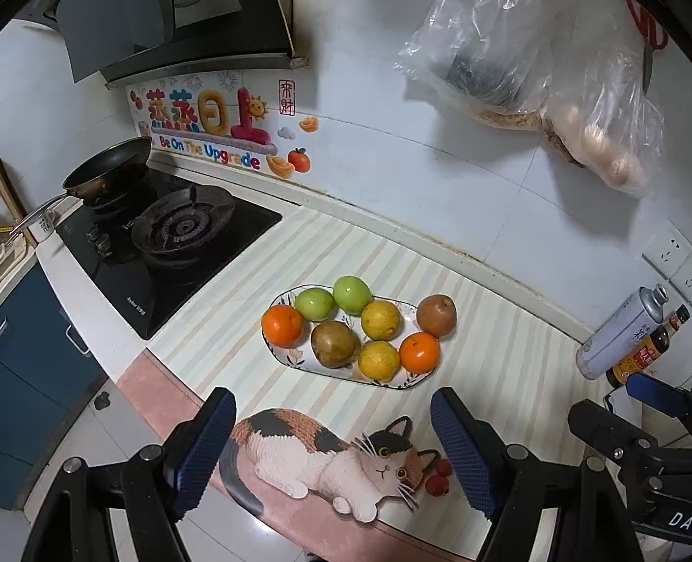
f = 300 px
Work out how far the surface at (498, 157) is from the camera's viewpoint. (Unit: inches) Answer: Roughly 16.2 inches
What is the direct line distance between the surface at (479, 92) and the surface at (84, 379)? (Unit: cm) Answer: Roughly 160.9 centimetres
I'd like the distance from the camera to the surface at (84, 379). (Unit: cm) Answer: Roughly 91.5 centimetres
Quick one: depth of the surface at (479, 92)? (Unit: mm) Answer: Roughly 278 millimetres
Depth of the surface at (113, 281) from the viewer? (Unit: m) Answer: Roughly 0.510 metres
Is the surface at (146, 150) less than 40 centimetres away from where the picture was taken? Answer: No
